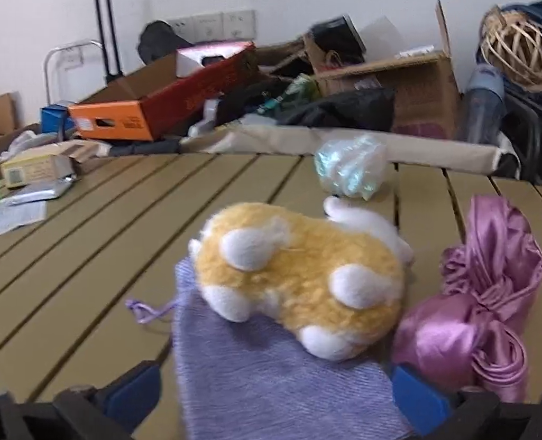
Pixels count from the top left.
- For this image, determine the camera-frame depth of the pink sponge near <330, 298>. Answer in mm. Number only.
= Can't see any pink sponge
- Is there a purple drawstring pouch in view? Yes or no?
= Yes
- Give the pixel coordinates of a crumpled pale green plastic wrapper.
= <350, 165>
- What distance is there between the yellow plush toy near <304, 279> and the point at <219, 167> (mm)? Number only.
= 338
